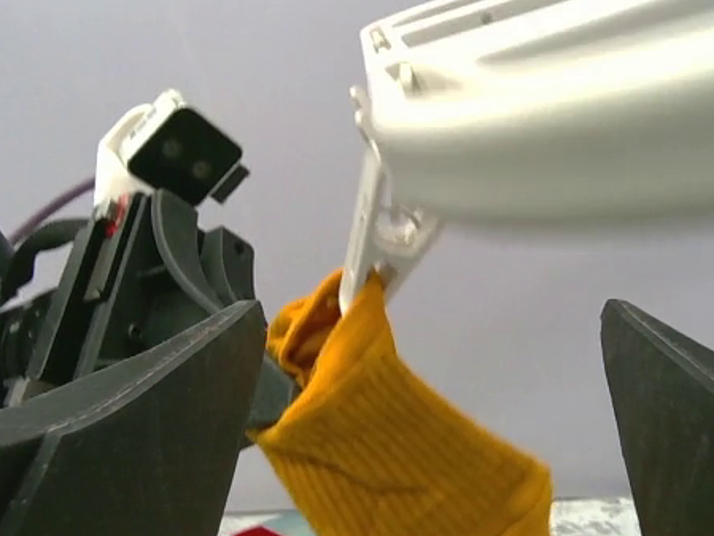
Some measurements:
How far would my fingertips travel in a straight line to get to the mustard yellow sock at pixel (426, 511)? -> 7.2 centimetres
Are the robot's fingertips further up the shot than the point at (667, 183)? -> no
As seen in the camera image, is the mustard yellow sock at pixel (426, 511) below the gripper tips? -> yes
